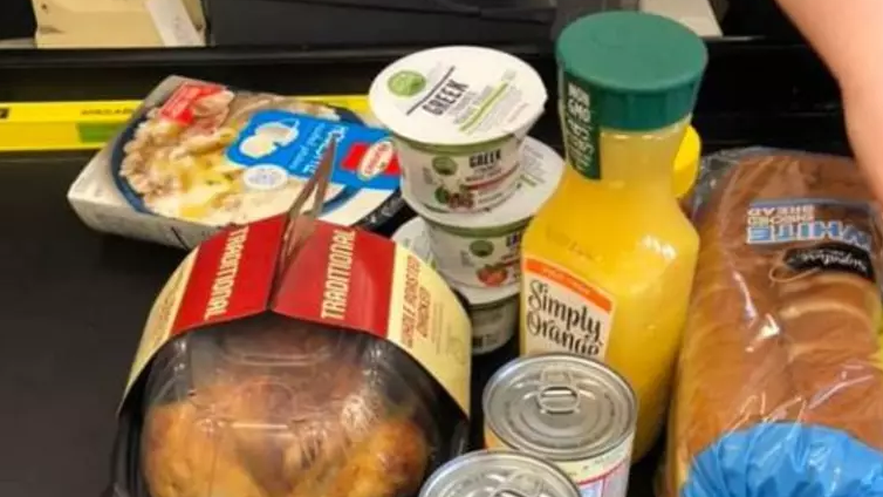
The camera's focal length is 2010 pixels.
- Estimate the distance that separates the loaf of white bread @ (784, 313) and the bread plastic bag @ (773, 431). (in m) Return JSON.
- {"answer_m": 0.107}
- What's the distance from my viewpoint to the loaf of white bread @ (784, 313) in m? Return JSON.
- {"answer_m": 1.121}
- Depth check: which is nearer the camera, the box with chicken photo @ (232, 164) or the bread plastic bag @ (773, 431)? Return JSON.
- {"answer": "bread plastic bag"}
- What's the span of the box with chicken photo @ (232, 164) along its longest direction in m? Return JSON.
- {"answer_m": 0.205}
